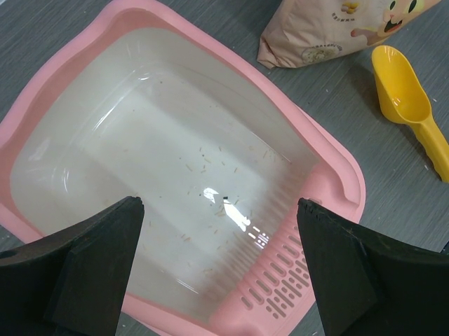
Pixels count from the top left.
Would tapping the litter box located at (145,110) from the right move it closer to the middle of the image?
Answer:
no
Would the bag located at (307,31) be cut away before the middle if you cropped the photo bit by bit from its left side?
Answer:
no
